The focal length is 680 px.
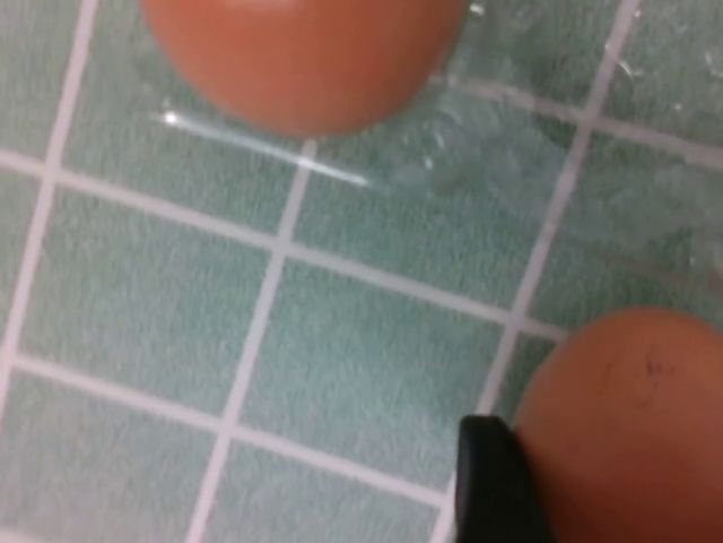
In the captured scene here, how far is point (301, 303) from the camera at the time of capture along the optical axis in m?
0.136

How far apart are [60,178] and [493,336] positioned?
0.299 feet

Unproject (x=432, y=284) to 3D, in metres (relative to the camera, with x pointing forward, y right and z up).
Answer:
(0.133, 0.014, 0.000)

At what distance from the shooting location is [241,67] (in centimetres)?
8.6

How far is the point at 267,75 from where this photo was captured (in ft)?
0.283

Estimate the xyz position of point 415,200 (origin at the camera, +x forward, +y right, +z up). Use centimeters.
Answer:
(13.1, 1.1, 1.6)

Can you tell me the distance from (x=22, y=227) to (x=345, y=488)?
3.30 inches

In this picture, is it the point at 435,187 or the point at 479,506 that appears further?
the point at 435,187

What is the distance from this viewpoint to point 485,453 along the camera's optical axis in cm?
10.0

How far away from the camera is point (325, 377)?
138 mm

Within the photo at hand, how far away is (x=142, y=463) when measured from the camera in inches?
5.67

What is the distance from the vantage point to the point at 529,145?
5.01 inches

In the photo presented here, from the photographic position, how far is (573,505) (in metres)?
0.096

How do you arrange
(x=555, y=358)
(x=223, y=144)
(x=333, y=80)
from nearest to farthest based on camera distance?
(x=333, y=80), (x=555, y=358), (x=223, y=144)

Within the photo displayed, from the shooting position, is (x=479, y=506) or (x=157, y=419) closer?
(x=479, y=506)

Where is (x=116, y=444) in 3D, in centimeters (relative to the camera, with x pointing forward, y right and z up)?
(14.4, -5.1, -3.3)

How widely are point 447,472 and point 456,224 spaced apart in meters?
0.050

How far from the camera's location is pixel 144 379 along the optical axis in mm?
141

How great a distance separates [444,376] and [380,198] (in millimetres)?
37

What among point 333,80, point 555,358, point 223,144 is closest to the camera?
point 333,80

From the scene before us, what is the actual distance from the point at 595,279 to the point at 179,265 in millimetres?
81

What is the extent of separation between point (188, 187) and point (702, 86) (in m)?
0.097

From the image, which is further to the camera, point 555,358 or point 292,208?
point 292,208
